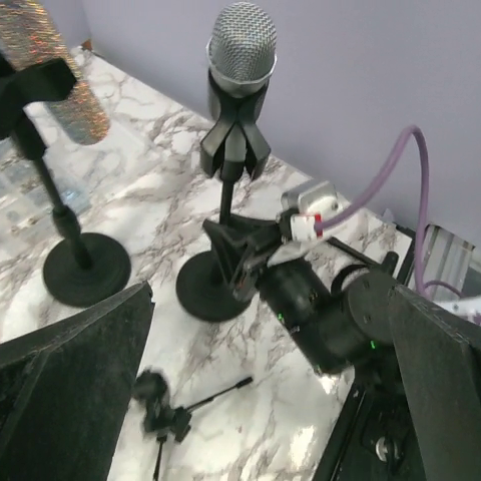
Suppose a toss meant for the silver-headed mic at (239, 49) hit the glitter microphone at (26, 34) instead. Did it go wide to the left or right of the target, as seen by the camera? Answer: left
Moving a pointer leftward across the image, is the glitter microphone reached after the silver-headed mic? Answer: yes
